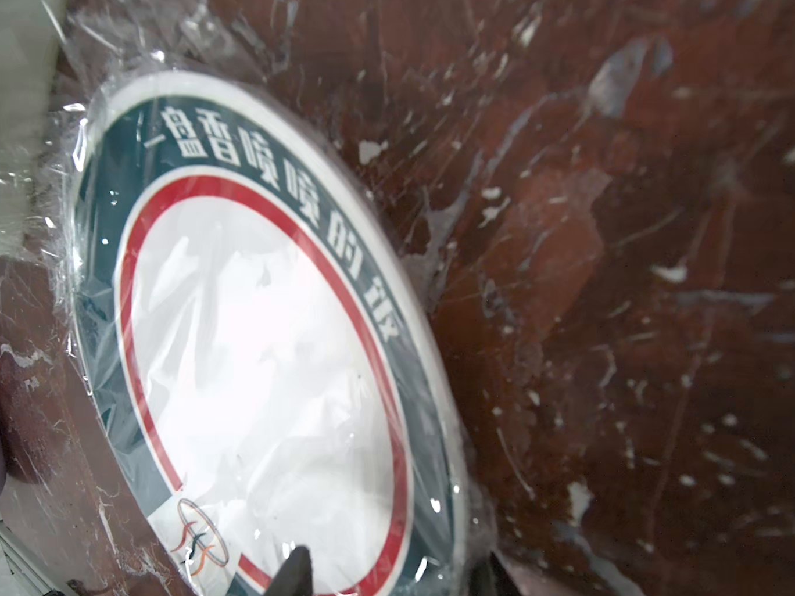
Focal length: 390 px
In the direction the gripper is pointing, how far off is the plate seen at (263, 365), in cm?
4.3 cm
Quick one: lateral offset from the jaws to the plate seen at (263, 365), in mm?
Left by 40 mm
